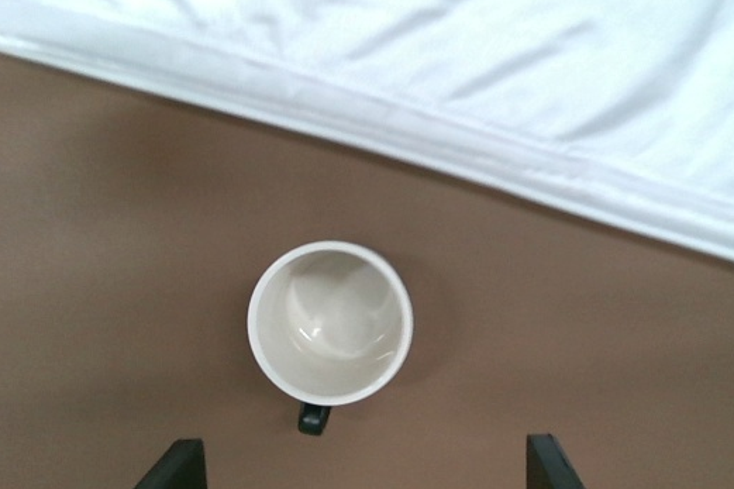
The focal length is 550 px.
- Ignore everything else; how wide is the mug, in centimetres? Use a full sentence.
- A grasp on the mug requires a jaw opening of about 10.3 cm.
